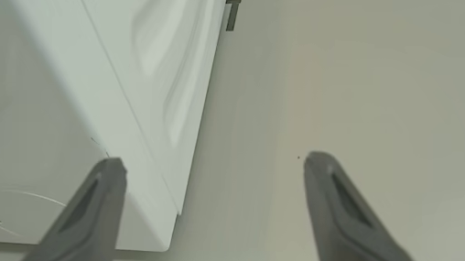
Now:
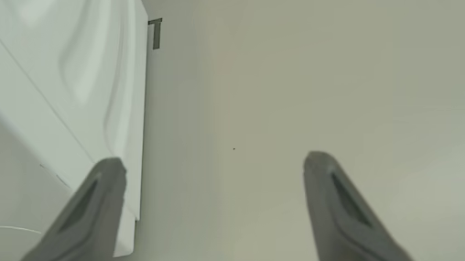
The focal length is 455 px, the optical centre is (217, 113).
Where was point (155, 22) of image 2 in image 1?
[233, 2]
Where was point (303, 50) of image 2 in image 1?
[394, 64]
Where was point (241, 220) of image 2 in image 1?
[294, 241]
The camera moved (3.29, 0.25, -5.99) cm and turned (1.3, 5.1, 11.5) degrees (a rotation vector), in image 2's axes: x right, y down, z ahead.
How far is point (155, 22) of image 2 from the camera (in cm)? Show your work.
Same point in image 1: (233, 2)
Lens distortion: small
With the camera's turn undone = (233, 2) rotated by (-1.3, -5.1, -11.5) degrees = (171, 16)
Shift in x = 171 - 155 = 16 px
Pixels from centre = 171 - 217 = -46 px
Depth = (focal length × move right - pixels from centre × move ahead) / shift = (455 × 3.29 - (-46) × (-5.99)) / 16 = (1496.95 - 275.54) / 16 = 1221.41 / 16 = 76.3 cm
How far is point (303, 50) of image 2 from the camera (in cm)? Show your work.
Same point in image 1: (394, 64)
Lens distortion: small
With the camera's turn undone = (394, 64) rotated by (-1.3, -5.1, -11.5) degrees = (337, 46)
Shift in x = 337 - 303 = 34 px
Pixels from centre = 337 - 217 = 120 px
Depth = (focal length × move right - pixels from centre × move ahead) / shift = (455 × 3.29 - 120 × (-5.99)) / 34 = (1496.95 - (-718.8)) / 34 = 2215.75 / 34 = 65.2 cm
